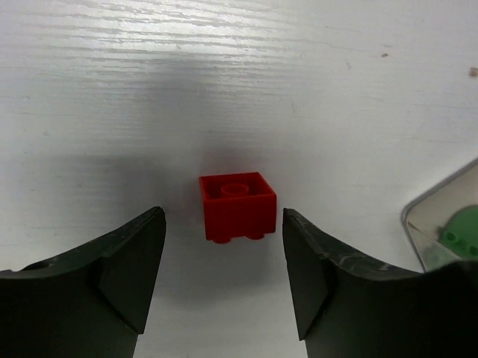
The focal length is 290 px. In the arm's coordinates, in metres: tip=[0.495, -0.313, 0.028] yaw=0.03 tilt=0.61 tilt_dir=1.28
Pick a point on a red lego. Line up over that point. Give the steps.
Red lego: at (240, 201)
Where the gripper would land: (222, 214)
Offset right in the image: about 0.003 m
Offset up in the image: about 0.015 m
Image right, in the arm's axes = (cos(yaw), sin(yaw)) = (cos(0.03), sin(0.03)) = (1.000, 0.030)
Image up, in the arm's axes = (-sin(yaw), cos(yaw)) = (-0.030, 1.000)
Move = offset right * image right + offset up * image up = 0.003 * (1.000, 0.030) + 0.015 * (-0.030, 1.000) = (0.003, 0.015) m
New position = tip + move = (0.495, -0.313) + (0.003, 0.015) = (0.498, -0.298) m
Distance to move = sqrt(0.003^2 + 0.015^2) = 0.015 m
Lined up already (within 0.02 m)? 0.015 < 0.02, so yes
